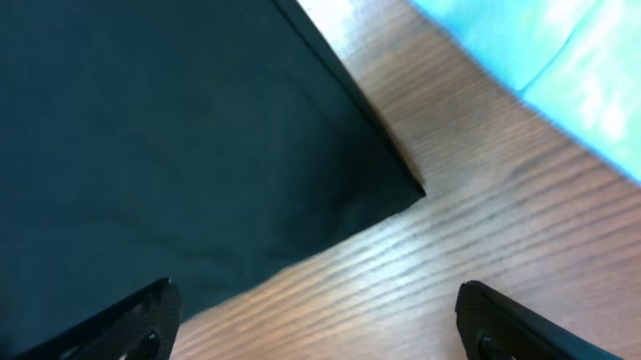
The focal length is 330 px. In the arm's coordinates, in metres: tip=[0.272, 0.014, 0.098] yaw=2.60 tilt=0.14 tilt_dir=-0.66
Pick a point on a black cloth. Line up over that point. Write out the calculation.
Black cloth: pixel (201, 161)
Spot straight below the gripper: (342, 167)
Gap right in the picture ≈ -0.088 m
Gap up in the picture ≈ -0.003 m
Picture right, in the arm's axes = (cos(yaw), sin(yaw)) = (cos(2.60), sin(2.60)) = (-0.857, 0.516)
Picture up, in the arm's axes = (-sin(yaw), cos(yaw)) = (-0.516, -0.857)
Move = gap right · picture right + gap up · picture up = -0.088 · (-0.857, 0.516) + (-0.003) · (-0.516, -0.857) = (0.077, -0.043) m
Target = tip + move = (0.272, 0.014) + (0.077, -0.043) = (0.349, -0.029) m
Distance to move = √(0.077² + (-0.043)²) = 0.088 m
Lined up before moving (within 0.02 m)? 0.088 ≥ 0.02, so no
